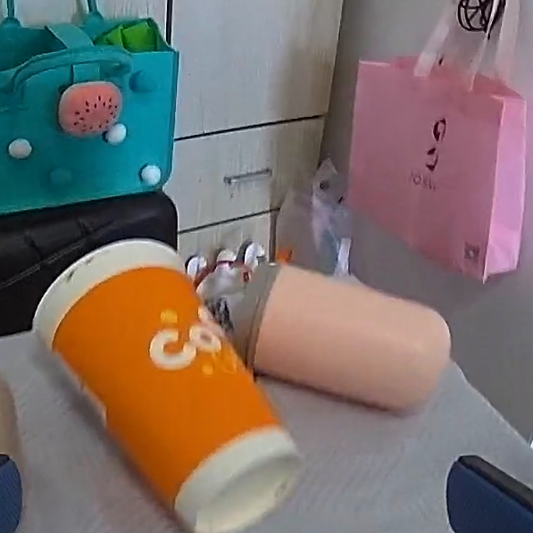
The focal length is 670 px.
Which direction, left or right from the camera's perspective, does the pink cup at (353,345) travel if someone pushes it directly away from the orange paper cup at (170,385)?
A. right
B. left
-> A
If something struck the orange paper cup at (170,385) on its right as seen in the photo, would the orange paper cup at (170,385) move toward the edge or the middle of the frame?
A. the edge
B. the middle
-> A
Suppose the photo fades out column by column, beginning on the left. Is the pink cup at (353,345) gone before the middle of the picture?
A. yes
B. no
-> B
